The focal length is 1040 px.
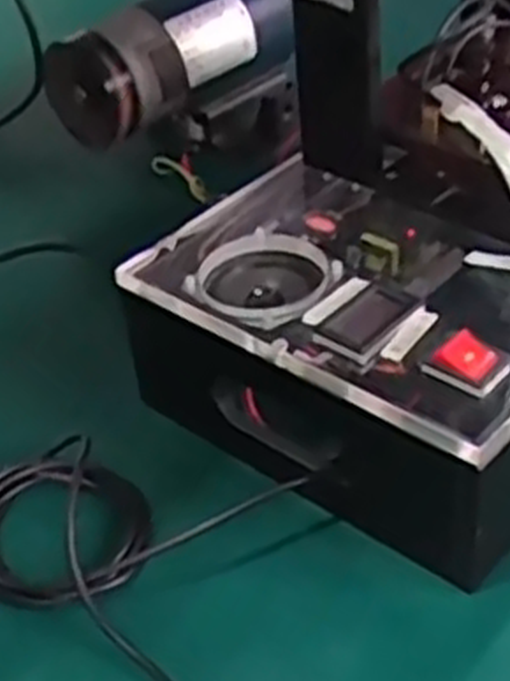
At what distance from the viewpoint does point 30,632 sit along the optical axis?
1.521 feet

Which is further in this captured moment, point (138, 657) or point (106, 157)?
point (106, 157)

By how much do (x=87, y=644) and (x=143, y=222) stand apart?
38.9cm

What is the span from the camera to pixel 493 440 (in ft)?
1.377

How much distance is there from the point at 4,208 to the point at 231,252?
31.0cm

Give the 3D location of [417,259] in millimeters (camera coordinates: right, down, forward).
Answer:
(96, -48, 611)

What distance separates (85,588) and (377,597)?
0.132 metres

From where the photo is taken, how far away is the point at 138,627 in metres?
0.460

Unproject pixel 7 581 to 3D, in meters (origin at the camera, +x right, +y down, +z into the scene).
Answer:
(-0.112, 0.110, 0.475)

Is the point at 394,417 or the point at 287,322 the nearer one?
the point at 394,417

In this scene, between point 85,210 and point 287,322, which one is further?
point 85,210

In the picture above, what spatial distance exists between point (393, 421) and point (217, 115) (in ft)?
1.354

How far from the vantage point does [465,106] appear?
1.745ft

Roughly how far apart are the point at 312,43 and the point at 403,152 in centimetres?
7.3

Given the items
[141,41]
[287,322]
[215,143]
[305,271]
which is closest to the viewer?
[287,322]

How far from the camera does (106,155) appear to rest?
75.9 centimetres

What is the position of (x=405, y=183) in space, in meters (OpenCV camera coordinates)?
(0.081, -0.084, 0.558)

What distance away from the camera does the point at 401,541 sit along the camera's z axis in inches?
18.89

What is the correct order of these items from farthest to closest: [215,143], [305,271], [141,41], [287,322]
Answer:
[215,143] > [141,41] > [305,271] > [287,322]

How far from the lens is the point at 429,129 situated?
0.534m

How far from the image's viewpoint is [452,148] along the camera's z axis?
1.726 feet

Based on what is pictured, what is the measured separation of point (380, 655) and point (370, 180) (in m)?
0.252

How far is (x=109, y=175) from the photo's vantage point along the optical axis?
0.766 m
